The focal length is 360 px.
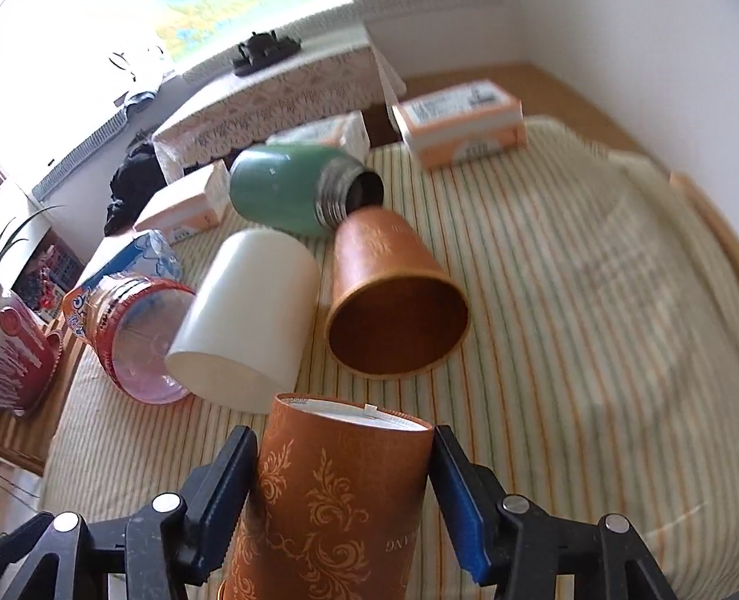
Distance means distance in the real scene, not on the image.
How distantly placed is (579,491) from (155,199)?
0.50 m

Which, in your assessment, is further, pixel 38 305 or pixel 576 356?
pixel 38 305

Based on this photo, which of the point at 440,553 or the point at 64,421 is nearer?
the point at 440,553

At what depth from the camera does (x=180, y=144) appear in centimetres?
92.1

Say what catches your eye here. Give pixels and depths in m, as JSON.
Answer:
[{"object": "orange paper cup", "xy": [327, 536], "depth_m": 0.079}]

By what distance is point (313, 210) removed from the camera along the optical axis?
0.24m

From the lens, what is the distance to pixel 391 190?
0.32 meters

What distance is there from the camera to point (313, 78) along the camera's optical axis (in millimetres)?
815

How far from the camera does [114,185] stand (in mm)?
1151

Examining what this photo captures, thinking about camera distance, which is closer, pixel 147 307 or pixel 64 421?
pixel 147 307

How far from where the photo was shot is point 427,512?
14.8 centimetres

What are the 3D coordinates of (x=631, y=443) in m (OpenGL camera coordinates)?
(0.133, -0.066, -0.134)

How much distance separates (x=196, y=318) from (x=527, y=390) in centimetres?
17.6

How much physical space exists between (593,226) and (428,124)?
0.16 meters

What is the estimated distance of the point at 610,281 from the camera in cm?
19.7

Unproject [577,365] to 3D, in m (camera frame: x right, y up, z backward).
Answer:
(0.114, -0.033, -0.172)

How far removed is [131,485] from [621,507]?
0.30 metres

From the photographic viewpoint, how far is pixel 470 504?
74mm
